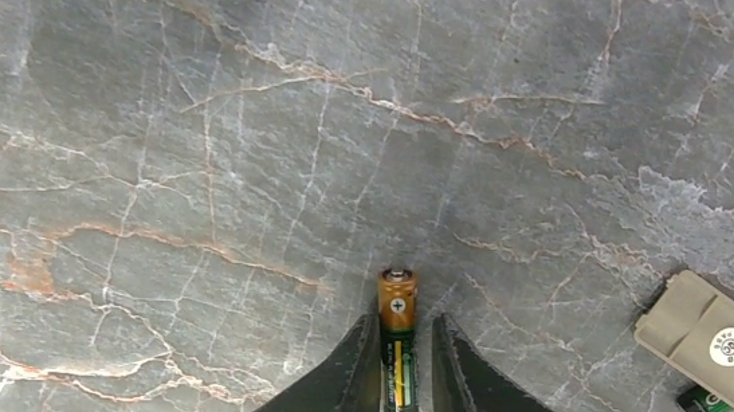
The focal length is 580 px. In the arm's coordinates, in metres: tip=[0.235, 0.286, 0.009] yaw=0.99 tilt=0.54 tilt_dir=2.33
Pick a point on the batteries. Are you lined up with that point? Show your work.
Batteries: pixel (397, 350)
Spot straight below the gripper: (405, 323)
Error right in the image ≈ -0.002 m
Error up in the image ≈ -0.007 m
Image right, in the arm's axes = (cos(yaw), sin(yaw)) = (cos(0.99), sin(0.99)) = (0.549, 0.836)
Image up, in the arm's axes = (-sin(yaw), cos(yaw)) = (-0.836, 0.549)
Move = error right * image right + error up * image up = -0.002 * (0.549, 0.836) + (-0.007) * (-0.836, 0.549) = (0.005, -0.006) m
Goal = tip + move = (0.235, 0.286) + (0.005, -0.006) = (0.240, 0.280) m
Length of the move = sqrt(0.005^2 + (-0.006)^2) = 0.008 m
Lined up (within 0.02 m)? 0.008 < 0.02, so yes
